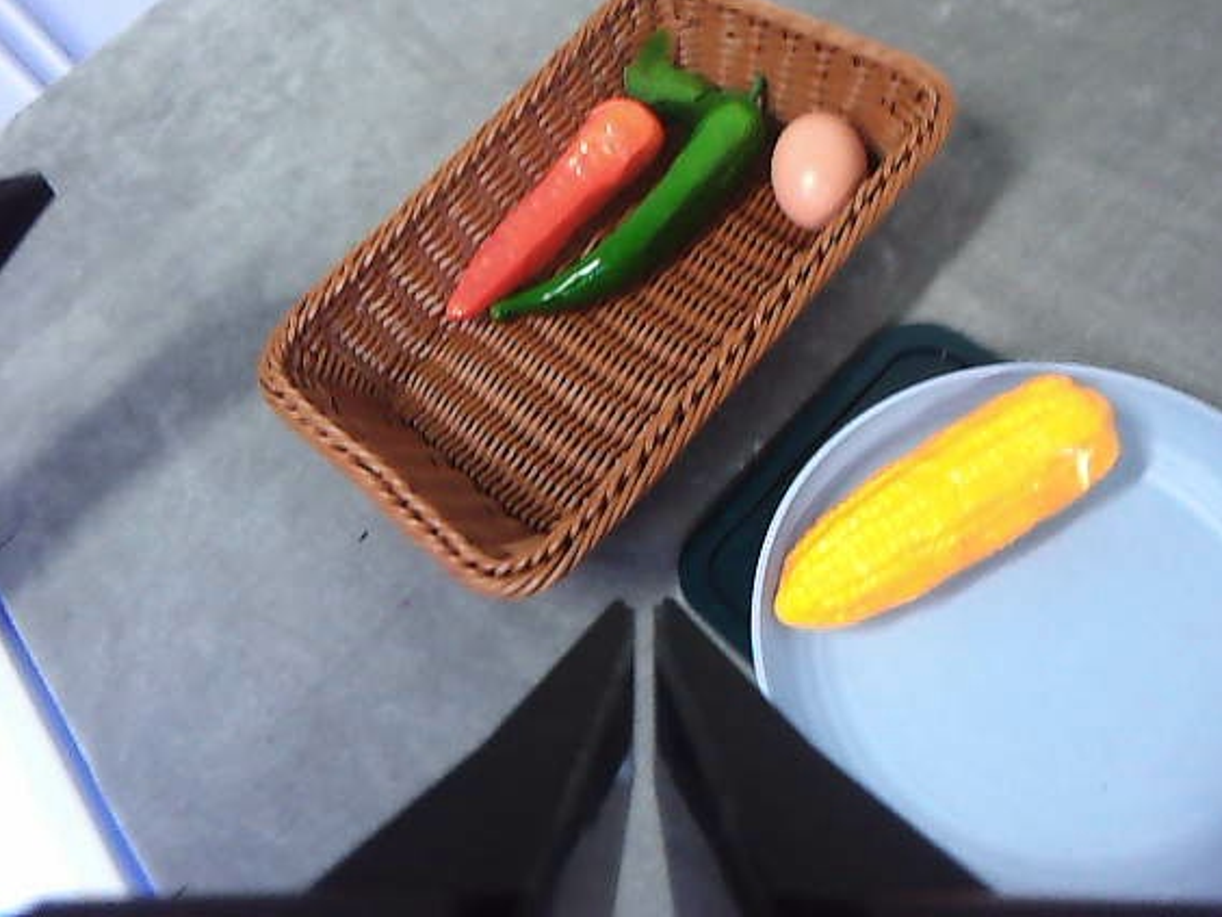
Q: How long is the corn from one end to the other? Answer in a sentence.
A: Physically, the corn is about 13.7 cm in length.
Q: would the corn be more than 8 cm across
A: no
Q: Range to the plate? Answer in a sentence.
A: The camera is separated from the plate by 32.3 cm.
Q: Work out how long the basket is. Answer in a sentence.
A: Taking its longest dimension, the basket measures about 28.7 cm.
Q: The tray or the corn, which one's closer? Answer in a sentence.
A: Comparing the corn with the tray, the nearer to the camera is the corn.
